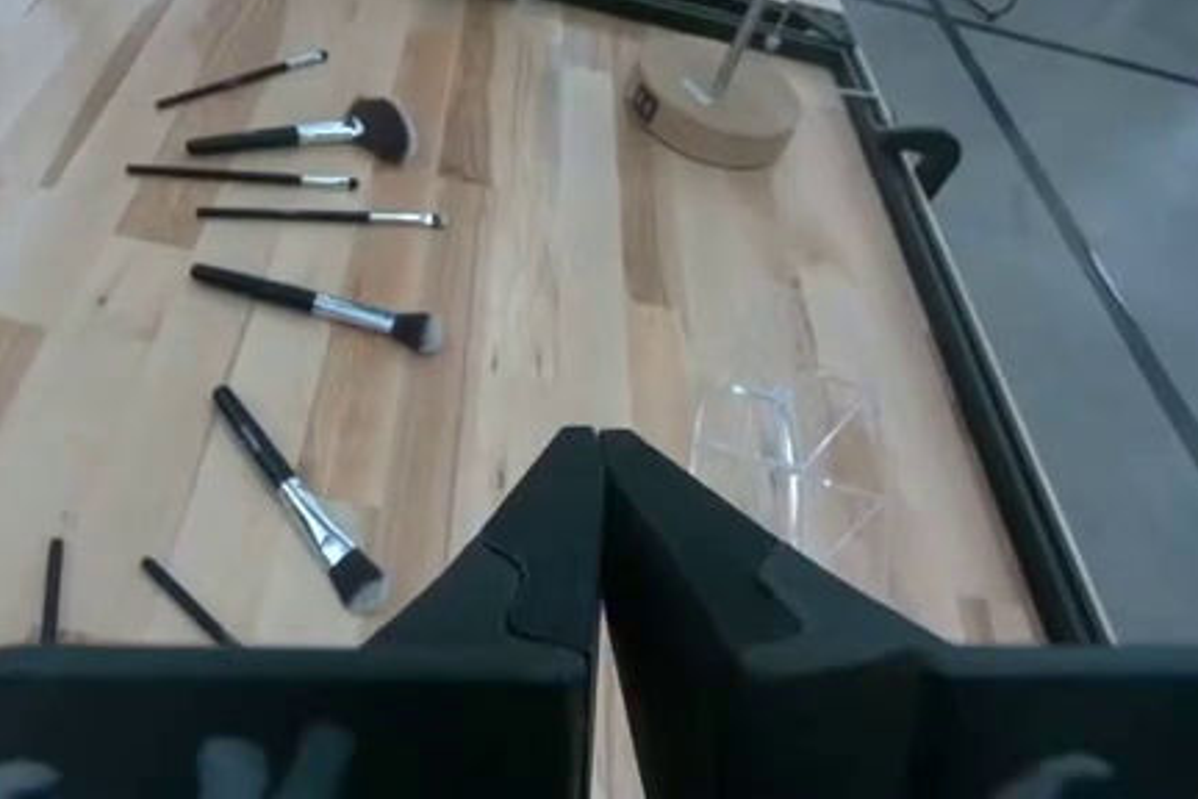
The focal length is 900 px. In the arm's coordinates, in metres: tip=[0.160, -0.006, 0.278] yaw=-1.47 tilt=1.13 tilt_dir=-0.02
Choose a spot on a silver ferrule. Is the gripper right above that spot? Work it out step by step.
Silver ferrule: pixel (325, 536)
Where the gripper would land: below the image
Gap right in the image ~ -0.019 m
Gap up in the image ~ 0.145 m
Image right, in the arm's axes = (cos(yaw), sin(yaw)) = (cos(-1.47), sin(-1.47)) = (0.101, -0.995)
Image up, in the arm's axes = (-sin(yaw), cos(yaw)) = (0.995, 0.101)
Move = gap right * image right + gap up * image up = -0.019 * (0.101, -0.995) + 0.145 * (0.995, 0.101) = (0.142, 0.034) m
New position = tip + move = (0.160, -0.006) + (0.142, 0.034) = (0.302, 0.028) m
Distance to move = sqrt(0.142**2 + 0.034**2) = 0.146 m
Lined up (within 0.02 m)? 0.146 >= 0.02, so no
